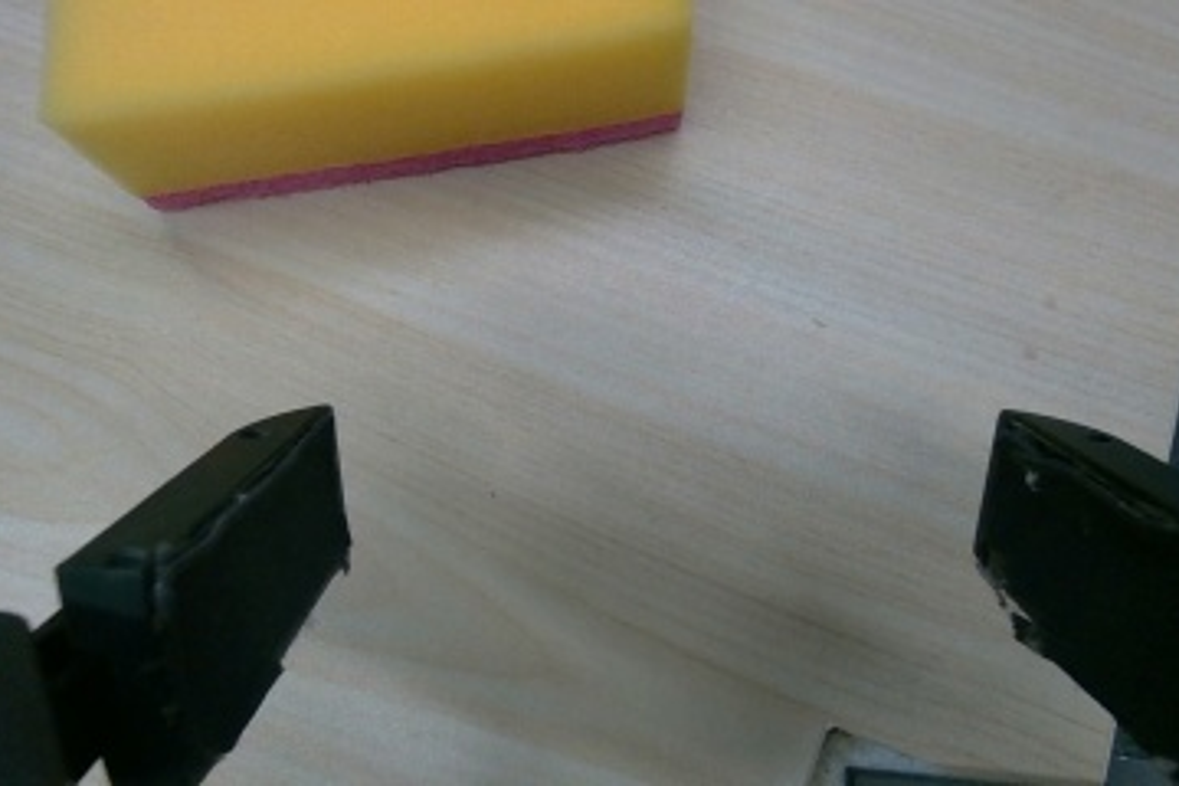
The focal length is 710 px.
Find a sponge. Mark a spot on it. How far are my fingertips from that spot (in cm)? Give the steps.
Where the fingertips would meet: pixel (654, 434), depth ≈ 11.2 cm
Sponge: pixel (361, 83), depth ≈ 11.7 cm
Ahead = object depth - fingertip depth = 11.7 - 11.2 = 0.5 cm
Right of the fingertips ≈ -4.8 cm
Down from the fingertips ≈ -5.7 cm
Total distance = √(ahead² + right² + down²) = √(0.5² + (-4.8)² + (-5.7)²) = 7.5 cm
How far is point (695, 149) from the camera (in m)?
0.146
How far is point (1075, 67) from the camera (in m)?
0.148
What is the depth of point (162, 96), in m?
0.115
